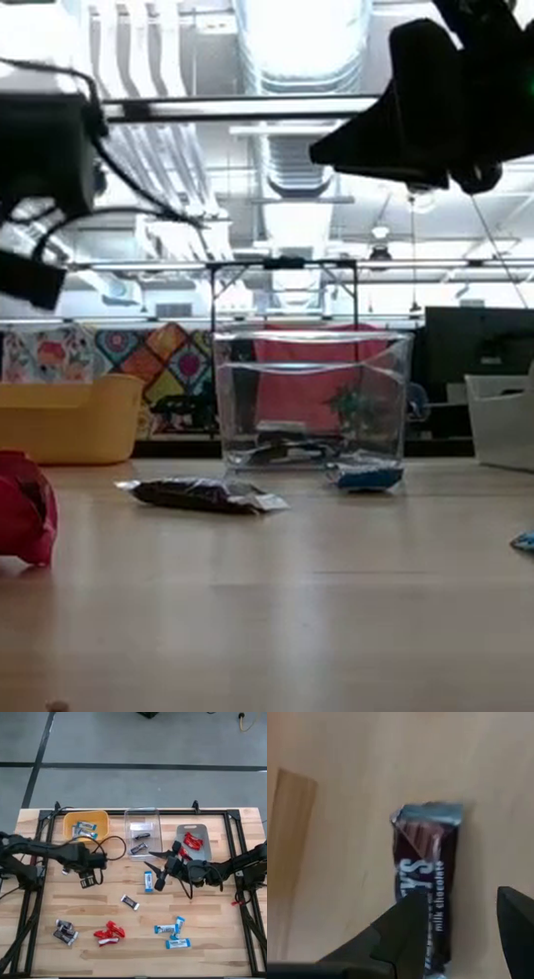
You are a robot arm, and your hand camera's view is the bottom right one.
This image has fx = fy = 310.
Give me the depth of the spot at pixel 514,767.
A: 0.067m B: 0.039m C: 0.196m D: 0.114m
=> D
what is distance of the spot at pixel 403,907 to the camera
A: 0.086m B: 0.022m C: 0.044m
=> A
How far away does the spot at pixel 402,775 sit from the point where this was shot?
A: 0.245m B: 0.131m
=> B
